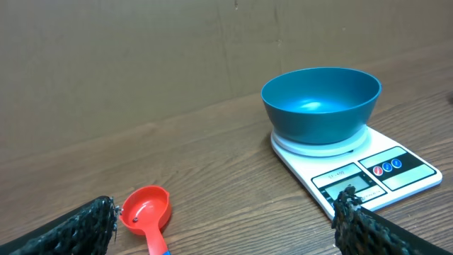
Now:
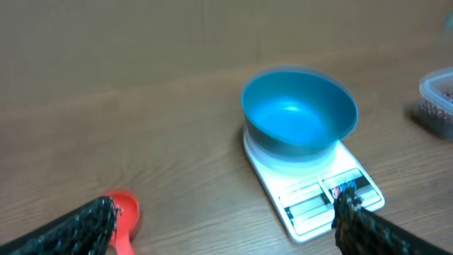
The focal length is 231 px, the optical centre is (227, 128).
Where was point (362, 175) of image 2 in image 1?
[406, 152]
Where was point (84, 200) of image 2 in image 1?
[121, 202]
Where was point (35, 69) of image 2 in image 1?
[91, 108]
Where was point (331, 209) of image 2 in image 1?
[374, 185]
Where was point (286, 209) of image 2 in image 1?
[321, 189]
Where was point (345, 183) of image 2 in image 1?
[387, 160]
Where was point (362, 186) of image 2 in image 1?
[408, 162]
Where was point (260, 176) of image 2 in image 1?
[289, 166]
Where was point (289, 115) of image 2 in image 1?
[314, 110]
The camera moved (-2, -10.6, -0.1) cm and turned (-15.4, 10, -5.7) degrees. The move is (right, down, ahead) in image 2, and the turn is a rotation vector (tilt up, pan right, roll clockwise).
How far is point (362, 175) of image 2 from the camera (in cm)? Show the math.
Same point in image 1: (406, 152)
Lens distortion: small
Corrected for the turn = (406, 152) rotated by (15.4, -10, 5.7) degrees = (349, 104)
Parallax in y = 104 - 175 = -71 px
Pixels from centre = 104 - 128 = -24 px
Depth = (focal length * move down - pixels from centre * move ahead) / parallax = (231 * (-10.6) - (-24) * (-0.1)) / (-71) = (-2448.6 - 2.4) / (-71) = -2451 / (-71) = 34.5 cm
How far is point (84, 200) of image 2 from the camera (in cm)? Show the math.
Same point in image 1: (121, 202)
Lens distortion: small
Corrected for the turn = (121, 202) rotated by (15.4, -10, 5.7) degrees = (69, 128)
Parallax in y = 128 - 200 = -72 px
Pixels from centre = 128 - 128 = 0 px
Depth = (focal length * move down - pixels from centre * move ahead) / parallax = (231 * (-10.6) - 0 * (-0.1)) / (-72) = (-2448.6 - 0) / (-72) = -2448.6 / (-72) = 34.0 cm
